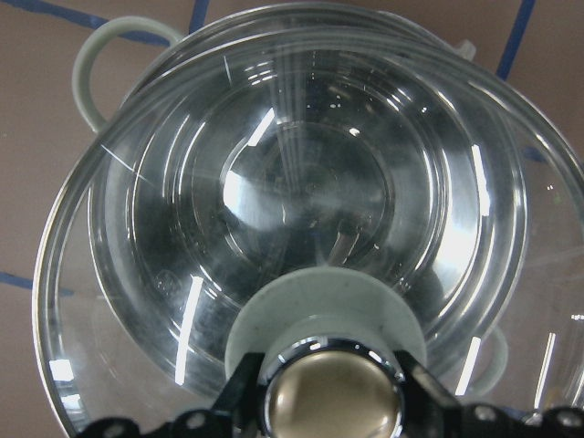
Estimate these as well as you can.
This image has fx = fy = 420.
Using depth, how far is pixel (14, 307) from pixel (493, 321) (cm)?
approximately 39.9 cm
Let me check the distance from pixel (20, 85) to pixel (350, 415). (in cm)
approximately 36.4 cm
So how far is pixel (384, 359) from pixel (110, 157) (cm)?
approximately 13.7 cm
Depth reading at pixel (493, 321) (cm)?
approximately 23.5 cm
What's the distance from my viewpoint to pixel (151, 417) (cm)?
approximately 20.9 cm
